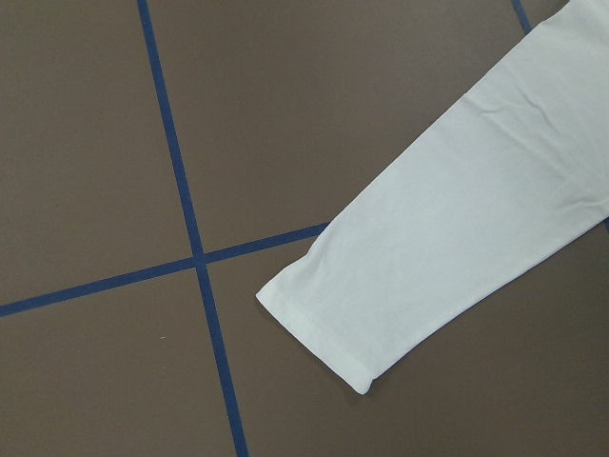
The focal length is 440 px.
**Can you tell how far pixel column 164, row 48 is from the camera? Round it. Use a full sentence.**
The camera's distance to pixel column 164, row 48 comes out to 46 cm.

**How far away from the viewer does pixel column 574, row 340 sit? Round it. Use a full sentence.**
The camera's distance to pixel column 574, row 340 comes out to 41 cm.

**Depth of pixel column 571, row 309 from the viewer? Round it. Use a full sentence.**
The distance from the camera to pixel column 571, row 309 is 42 cm.

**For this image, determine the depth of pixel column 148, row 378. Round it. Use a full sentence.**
Pixel column 148, row 378 appears at a camera distance of 38 cm.

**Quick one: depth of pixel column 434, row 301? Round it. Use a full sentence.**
The camera sees pixel column 434, row 301 at a depth of 41 cm.

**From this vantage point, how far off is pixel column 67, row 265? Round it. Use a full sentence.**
The z-distance from the camera to pixel column 67, row 265 is 40 cm.

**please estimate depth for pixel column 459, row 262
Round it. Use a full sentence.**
From the viewpoint of this photo, pixel column 459, row 262 is 42 cm away.

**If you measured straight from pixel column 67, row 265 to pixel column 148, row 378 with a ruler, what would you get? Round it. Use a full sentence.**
Between pixel column 67, row 265 and pixel column 148, row 378, the distance is 13 cm.

